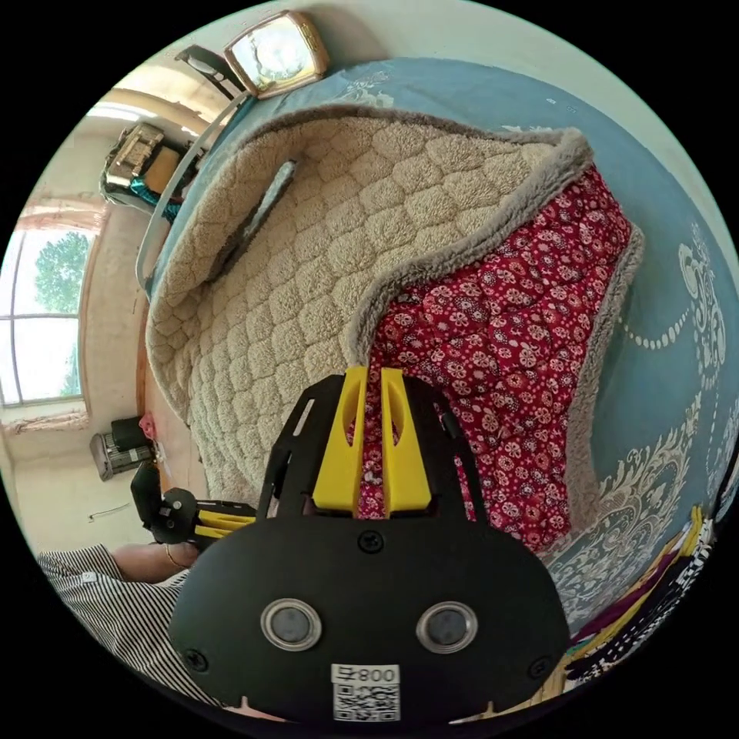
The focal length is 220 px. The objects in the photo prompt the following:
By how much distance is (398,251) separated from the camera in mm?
178

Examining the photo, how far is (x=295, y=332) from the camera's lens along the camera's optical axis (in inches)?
8.98

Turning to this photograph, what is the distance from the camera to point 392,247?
0.182m

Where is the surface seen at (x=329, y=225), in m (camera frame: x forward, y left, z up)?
(0.207, 0.050, 0.170)

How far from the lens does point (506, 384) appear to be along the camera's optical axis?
0.141 metres

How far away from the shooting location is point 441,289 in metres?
0.155

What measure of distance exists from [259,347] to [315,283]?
11.0 centimetres

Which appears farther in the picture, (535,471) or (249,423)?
(249,423)

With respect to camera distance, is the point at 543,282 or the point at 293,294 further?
the point at 293,294

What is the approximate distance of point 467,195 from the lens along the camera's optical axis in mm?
146

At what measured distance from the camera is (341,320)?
0.674 feet

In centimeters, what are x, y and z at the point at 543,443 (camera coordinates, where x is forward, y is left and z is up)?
(12.8, -12.9, -5.0)

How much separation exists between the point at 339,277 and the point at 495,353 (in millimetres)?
163

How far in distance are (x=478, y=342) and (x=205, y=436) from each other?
17.68 inches

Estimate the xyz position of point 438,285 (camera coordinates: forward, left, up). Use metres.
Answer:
(0.157, -0.051, 0.071)

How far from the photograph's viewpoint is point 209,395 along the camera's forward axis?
30.0cm

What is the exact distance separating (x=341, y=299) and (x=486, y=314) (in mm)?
135

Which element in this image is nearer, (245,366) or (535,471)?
(535,471)

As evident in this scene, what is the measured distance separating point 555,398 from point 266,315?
0.309m

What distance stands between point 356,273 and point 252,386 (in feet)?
0.629

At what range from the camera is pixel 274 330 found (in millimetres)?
240
